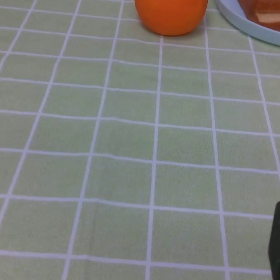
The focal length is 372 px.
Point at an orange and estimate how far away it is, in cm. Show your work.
Location: (171, 6)
Endpoints: (136, 9), (206, 9)
Apparent size = 206 - 136 = 70 px
Physical size ~ 7.1 cm
Depth = focal length * physical size / apparent size = 372 * 7.1 / 70 = 37.7 cm
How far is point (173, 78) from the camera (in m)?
0.35
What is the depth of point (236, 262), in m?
0.23
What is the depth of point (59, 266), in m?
0.22
